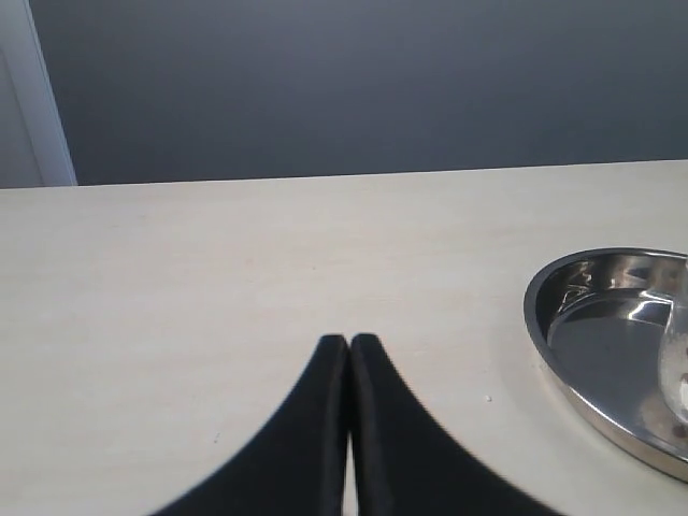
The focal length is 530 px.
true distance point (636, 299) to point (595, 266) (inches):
1.8
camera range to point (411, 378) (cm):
38.6
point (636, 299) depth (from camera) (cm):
44.3
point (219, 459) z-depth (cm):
32.5
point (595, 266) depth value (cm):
43.8
